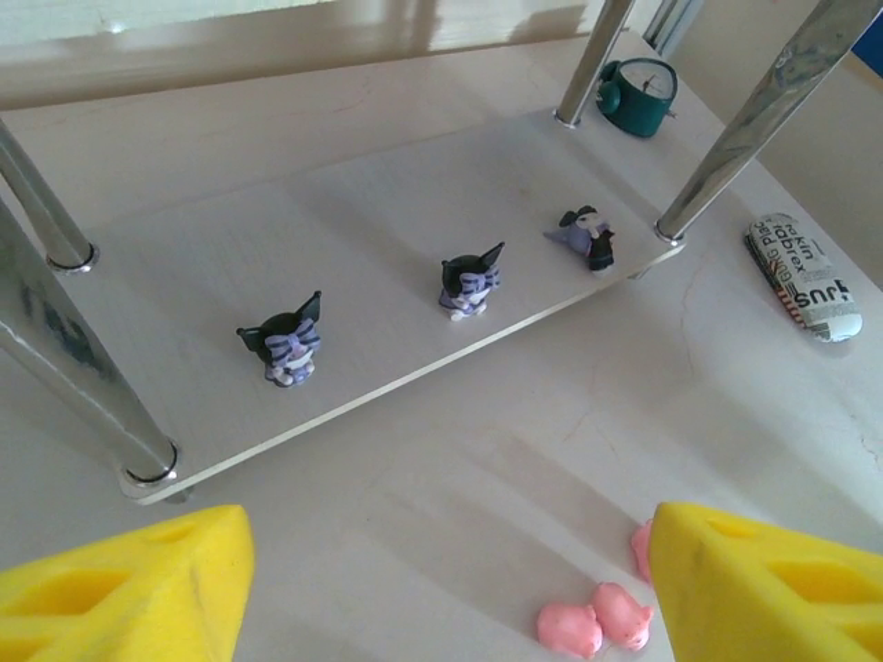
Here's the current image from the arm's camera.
Would the teal alarm clock at x=639, y=97 sit on the left once the photo is rotated through 180 degrees?
Yes
To move the teal alarm clock at x=639, y=97 toward the middle of the image, do I slide it right or left?
Left
Trimming the picture strip by strip from its bottom, does the white printed packet at x=807, y=275 survive longer than the teal alarm clock at x=639, y=97?
No
Scanning this image right to left, as in Arabic, would you reach the white printed packet at x=807, y=275 after or before the centre?
Before
